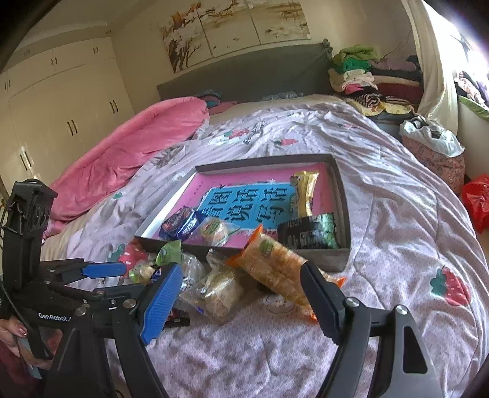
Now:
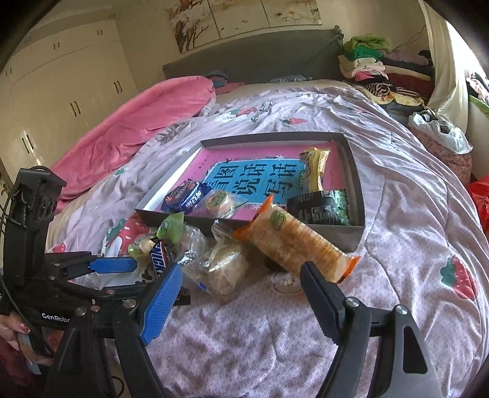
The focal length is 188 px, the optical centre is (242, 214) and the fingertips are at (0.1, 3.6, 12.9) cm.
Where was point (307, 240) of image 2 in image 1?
[294, 266]
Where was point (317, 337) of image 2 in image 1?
[308, 353]
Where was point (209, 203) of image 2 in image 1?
[204, 230]
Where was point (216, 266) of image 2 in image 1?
[212, 292]
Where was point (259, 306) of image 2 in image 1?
[254, 326]
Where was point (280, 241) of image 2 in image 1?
[270, 268]
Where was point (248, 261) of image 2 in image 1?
[242, 285]
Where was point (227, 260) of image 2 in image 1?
[222, 285]
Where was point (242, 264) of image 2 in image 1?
[236, 289]
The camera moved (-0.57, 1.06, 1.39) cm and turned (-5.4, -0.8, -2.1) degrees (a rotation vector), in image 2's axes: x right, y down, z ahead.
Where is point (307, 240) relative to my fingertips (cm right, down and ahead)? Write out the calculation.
Same point in image 1: (294, 266)
Lens distortion: small
Corrected for the turn = (294, 266) rotated by (5.4, 0.8, 2.1) degrees = (294, 249)
Shift in x = 294 - 307 = -13 px
Pixels from centre = 294 - 242 = 52 px
Depth = (focal length * move right - pixels from centre * move ahead) / shift = (188 * (-0.57) - 52 * 1.39) / (-13) = (-107.16 - 72.28) / (-13) = -179.44 / (-13) = 13.8 cm
Right of the camera ~ 5.0 cm
Down from the camera ~ 2.0 cm
Offset = (right, down, depth) - fingertips = (5.0, 2.0, 13.8) - (0.1, 3.6, 12.9) = (4.9, -1.6, 0.9) cm
If I closed now, would that point be between the fingertips? maybe
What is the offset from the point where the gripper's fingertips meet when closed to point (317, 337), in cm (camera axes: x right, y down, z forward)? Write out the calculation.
Same point in image 1: (308, 353)
Lens distortion: too large to triangulate
Estimated depth ~ 11.6 cm
Right of the camera ~ 5.9 cm
Down from the camera ~ 9.7 cm
Offset = (right, down, depth) - fingertips = (5.9, 9.7, 11.6) - (0.1, 3.6, 12.9) = (5.8, 6.1, -1.3) cm
If I closed now, would that point be between the fingertips? no
